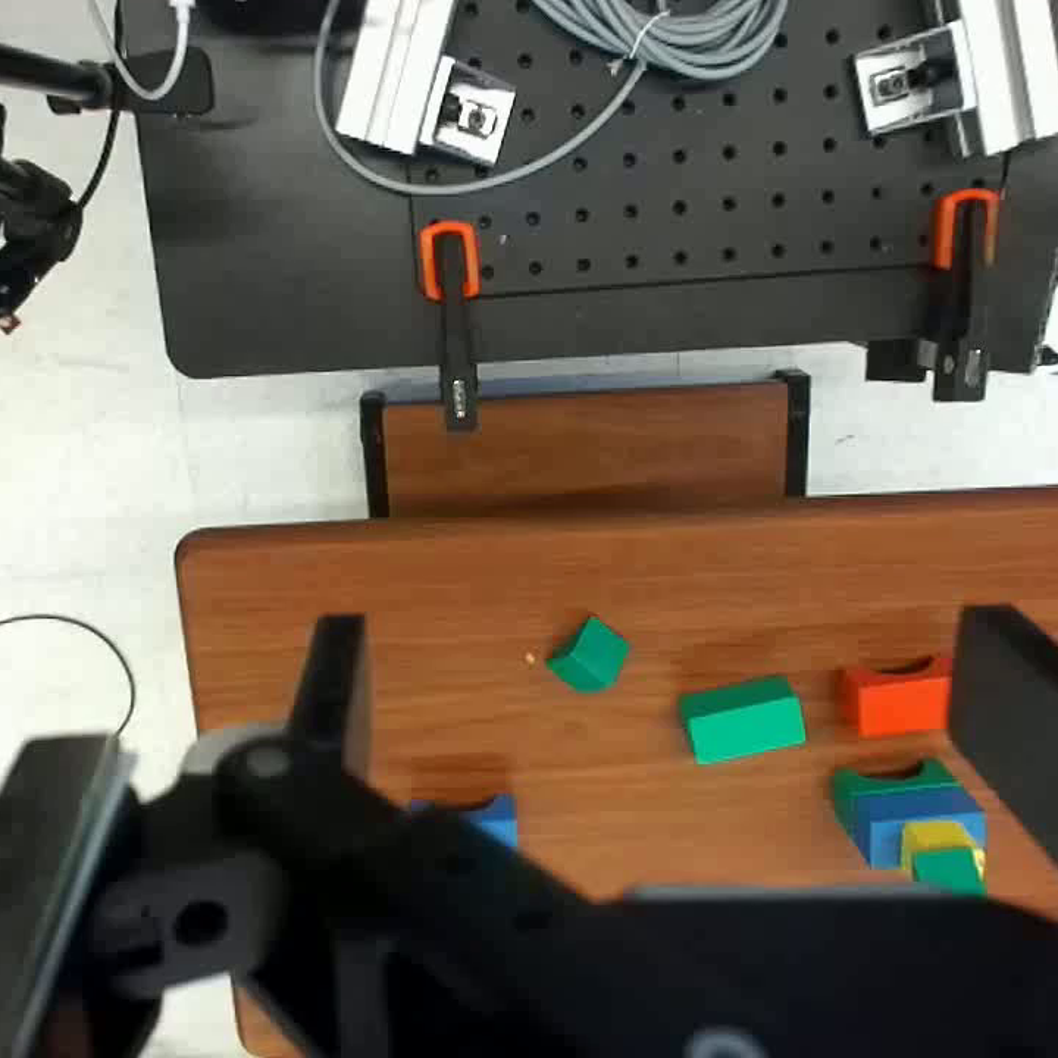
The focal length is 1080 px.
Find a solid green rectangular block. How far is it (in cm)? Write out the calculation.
Pixel: (739, 717)
Opposite edges: (687, 732), (800, 707)
Size in pixels = √((800 - 687)² + (732 - 707)²) = 116 px
Real size ≈ 6.2 cm
Depth = focal length × real size / size in pixels = 1080 × 6.2 / 116 = 57.7 cm
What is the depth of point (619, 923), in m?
0.083
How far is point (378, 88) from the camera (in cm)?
54.0
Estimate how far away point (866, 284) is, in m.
0.581
